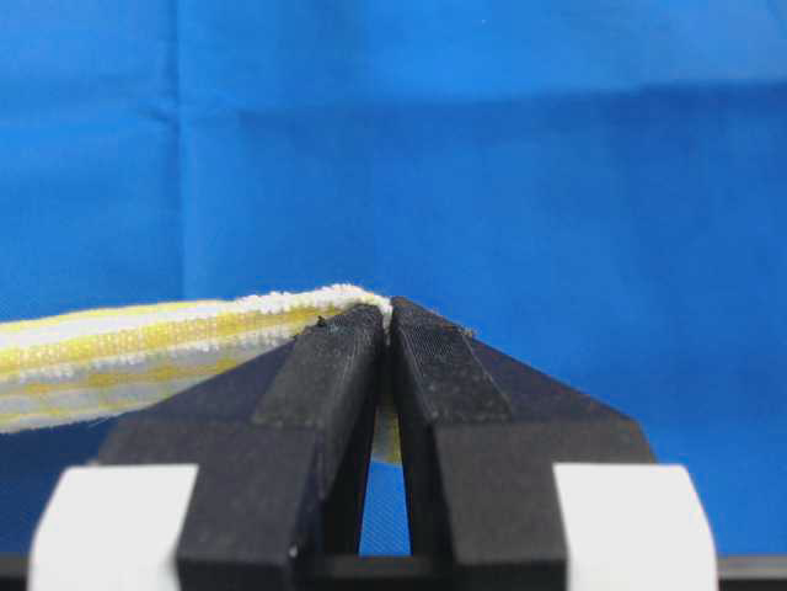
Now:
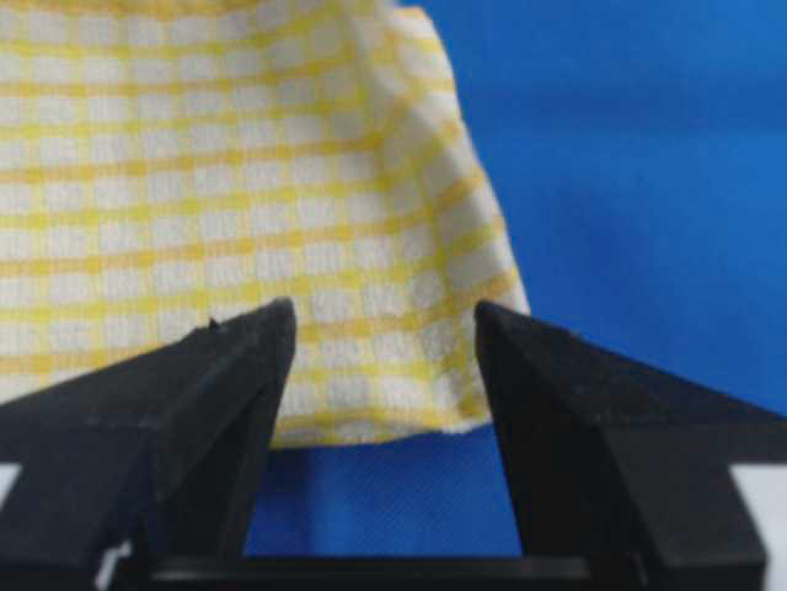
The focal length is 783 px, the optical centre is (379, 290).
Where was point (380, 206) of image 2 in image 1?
hidden
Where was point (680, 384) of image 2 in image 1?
on the gripper
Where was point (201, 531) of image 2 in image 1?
on the gripper
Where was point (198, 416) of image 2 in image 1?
on the gripper
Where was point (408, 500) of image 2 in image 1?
out of view
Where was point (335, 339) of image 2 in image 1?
out of view
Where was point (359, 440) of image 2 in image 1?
out of view
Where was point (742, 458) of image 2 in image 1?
on the gripper
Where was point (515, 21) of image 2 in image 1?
hidden
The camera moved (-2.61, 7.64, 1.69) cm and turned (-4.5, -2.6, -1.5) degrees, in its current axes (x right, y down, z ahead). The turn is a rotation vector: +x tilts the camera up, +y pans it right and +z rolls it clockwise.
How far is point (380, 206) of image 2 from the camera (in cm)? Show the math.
In image 1: hidden, so can't triangulate
Depth by eye ≈ 22.5 cm
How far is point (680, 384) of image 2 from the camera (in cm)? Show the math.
In image 1: it moves with the camera, so can't triangulate
Depth by eye ≈ 10.8 cm
